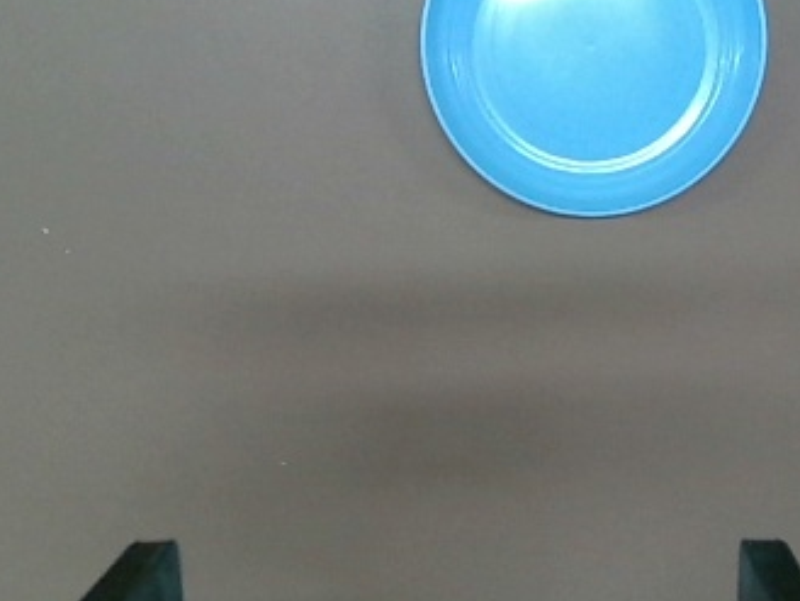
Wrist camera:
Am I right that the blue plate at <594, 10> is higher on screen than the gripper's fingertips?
Yes
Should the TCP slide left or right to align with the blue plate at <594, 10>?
Right
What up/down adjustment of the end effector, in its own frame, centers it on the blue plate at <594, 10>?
Up 14.1 centimetres
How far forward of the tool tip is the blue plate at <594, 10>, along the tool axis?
~39.9 centimetres
